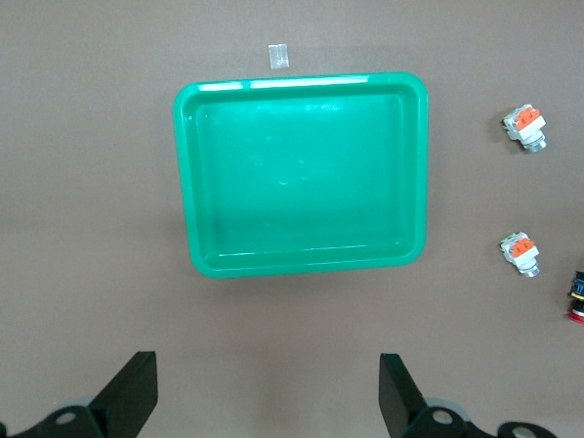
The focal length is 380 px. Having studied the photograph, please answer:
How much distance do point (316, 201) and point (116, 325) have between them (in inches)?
13.97

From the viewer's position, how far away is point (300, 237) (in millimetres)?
553

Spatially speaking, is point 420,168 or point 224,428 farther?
point 224,428

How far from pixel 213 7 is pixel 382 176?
0.32 meters

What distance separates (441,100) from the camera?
0.52m

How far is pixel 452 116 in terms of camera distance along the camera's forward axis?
0.53m

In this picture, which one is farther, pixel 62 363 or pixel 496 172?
pixel 62 363

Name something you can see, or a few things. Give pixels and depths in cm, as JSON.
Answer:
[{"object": "white buttons", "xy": [520, 252], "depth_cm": 54.7}, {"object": "green tray", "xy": [187, 175], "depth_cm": 49.5}]

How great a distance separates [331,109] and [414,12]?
0.16 metres

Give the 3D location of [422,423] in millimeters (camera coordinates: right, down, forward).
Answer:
(36, 56, 103)

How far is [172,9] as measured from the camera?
0.48 metres

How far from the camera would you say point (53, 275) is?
0.55 m

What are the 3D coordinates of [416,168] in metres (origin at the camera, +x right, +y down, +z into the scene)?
(0.169, -0.068, 0.512)

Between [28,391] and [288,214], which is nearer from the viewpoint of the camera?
[288,214]

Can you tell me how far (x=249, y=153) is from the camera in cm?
52.3

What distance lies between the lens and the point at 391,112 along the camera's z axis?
520mm

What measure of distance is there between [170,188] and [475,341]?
529 millimetres

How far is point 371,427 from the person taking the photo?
0.63 metres
